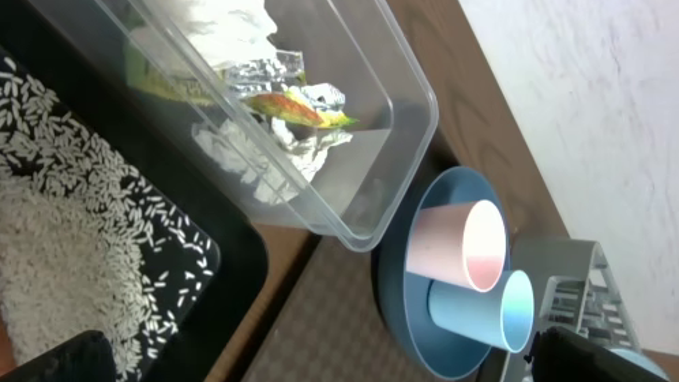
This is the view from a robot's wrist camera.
Scanning this image left to right, as in English, would you reach the light blue cup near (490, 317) before or after the centre?

after

After spinning the image a half circle, would the light blue cup lie left or right of centre?

left

Would the blue plate near (450, 354) be on the right or left hand side of a person looking over the camera's shoulder?

right

